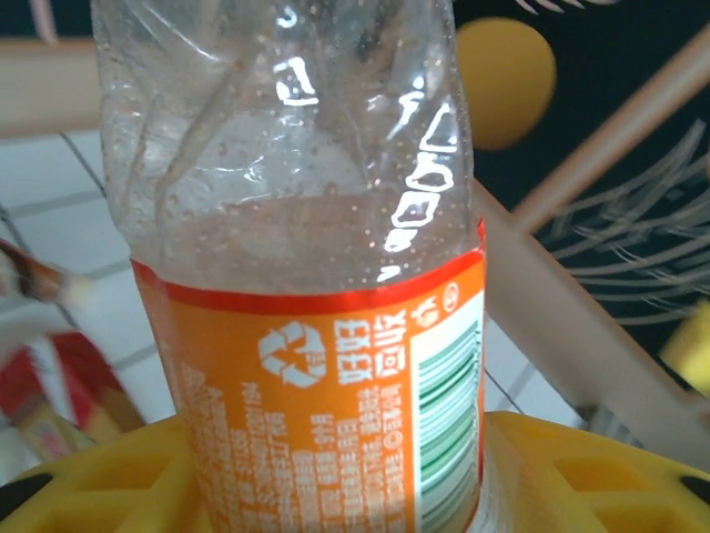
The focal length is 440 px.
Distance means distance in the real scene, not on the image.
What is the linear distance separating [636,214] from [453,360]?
0.629 meters

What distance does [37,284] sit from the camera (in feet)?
1.263

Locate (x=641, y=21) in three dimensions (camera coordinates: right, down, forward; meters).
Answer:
(0.329, -0.281, 0.495)

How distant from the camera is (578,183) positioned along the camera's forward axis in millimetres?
601

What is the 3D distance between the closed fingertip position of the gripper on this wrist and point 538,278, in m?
0.659

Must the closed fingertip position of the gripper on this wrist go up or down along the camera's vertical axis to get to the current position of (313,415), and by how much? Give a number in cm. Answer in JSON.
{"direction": "up", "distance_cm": 1.7}

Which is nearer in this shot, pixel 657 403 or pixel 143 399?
pixel 143 399

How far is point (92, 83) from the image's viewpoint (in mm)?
513

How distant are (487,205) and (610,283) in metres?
0.210

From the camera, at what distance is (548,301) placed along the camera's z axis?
2.257ft

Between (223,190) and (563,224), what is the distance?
2.161 feet

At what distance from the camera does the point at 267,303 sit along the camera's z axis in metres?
0.050

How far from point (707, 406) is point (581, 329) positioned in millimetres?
181

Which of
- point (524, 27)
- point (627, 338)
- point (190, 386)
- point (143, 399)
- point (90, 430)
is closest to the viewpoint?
point (190, 386)

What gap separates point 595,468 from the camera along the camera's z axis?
70mm

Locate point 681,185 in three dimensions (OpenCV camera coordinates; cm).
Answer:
(39.9, -10.1, 52.7)

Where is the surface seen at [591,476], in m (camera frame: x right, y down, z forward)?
(0.039, 0.034, 0.070)

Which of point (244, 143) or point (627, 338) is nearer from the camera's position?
point (244, 143)

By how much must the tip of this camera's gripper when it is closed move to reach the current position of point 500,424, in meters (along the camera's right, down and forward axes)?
(0.026, -0.005, -0.013)

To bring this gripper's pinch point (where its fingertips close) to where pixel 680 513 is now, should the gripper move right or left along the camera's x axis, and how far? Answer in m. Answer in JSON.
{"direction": "right", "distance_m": 0.041}

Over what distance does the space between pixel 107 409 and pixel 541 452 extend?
1.117 ft

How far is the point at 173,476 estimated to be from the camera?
64mm

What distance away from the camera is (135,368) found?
414 mm

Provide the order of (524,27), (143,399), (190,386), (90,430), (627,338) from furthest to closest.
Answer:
(627,338) → (524,27) → (143,399) → (90,430) → (190,386)

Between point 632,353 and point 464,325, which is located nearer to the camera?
point 464,325

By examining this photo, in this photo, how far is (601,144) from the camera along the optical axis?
0.566 m

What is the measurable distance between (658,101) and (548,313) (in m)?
0.328
